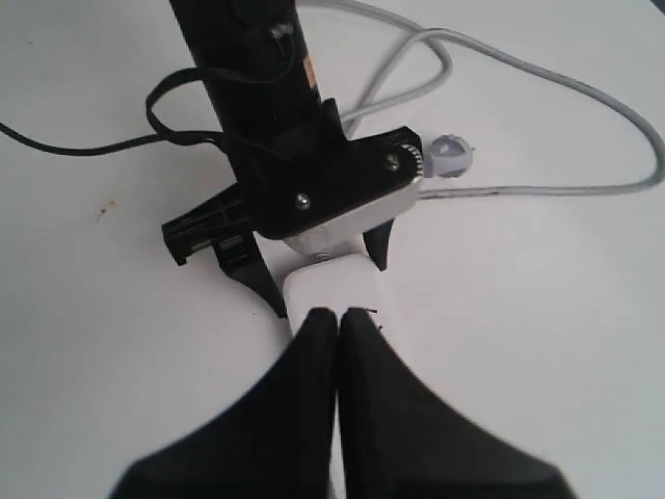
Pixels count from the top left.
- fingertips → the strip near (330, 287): 230 millimeters
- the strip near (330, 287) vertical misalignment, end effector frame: 88 millimeters down
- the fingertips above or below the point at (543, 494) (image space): above
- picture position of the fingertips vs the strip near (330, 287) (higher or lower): lower
